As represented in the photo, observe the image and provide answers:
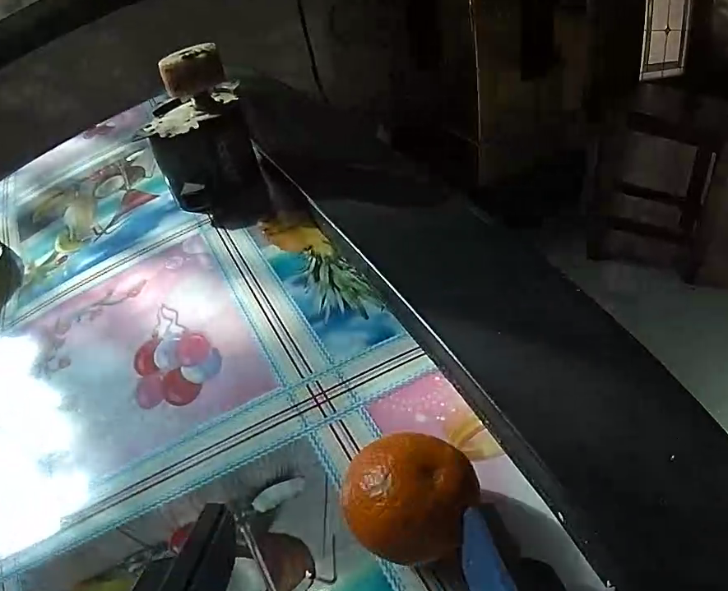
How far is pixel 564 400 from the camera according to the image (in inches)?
5.85

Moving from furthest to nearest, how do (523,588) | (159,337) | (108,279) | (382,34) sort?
1. (382,34)
2. (108,279)
3. (159,337)
4. (523,588)

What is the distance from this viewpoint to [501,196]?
4.436 feet

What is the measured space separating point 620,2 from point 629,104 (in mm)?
938

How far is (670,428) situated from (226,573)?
0.137 metres

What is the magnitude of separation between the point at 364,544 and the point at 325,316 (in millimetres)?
99

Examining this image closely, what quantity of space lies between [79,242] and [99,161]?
0.090 m

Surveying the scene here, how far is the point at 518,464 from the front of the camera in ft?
0.471

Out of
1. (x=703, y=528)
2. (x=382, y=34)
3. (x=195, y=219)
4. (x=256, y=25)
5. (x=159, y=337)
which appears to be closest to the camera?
(x=703, y=528)

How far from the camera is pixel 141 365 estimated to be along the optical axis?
19.6 cm

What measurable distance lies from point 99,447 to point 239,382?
6.1 centimetres

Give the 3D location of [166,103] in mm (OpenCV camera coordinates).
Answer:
(-117, -122, 278)

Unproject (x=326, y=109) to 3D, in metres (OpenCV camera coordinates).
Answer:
(-0.024, -0.131, 0.338)

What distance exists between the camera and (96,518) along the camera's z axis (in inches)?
5.76

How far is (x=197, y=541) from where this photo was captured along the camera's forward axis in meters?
0.088

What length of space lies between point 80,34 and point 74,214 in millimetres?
888

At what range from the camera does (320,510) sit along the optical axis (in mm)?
141

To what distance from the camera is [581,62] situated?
1214 millimetres

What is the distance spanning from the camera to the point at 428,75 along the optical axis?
124.6 cm

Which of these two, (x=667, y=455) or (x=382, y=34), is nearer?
(x=667, y=455)

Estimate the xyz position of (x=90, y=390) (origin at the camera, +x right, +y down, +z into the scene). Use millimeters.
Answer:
(-116, 37, 191)

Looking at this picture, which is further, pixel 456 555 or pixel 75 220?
pixel 75 220

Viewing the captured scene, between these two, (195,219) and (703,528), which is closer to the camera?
(703,528)
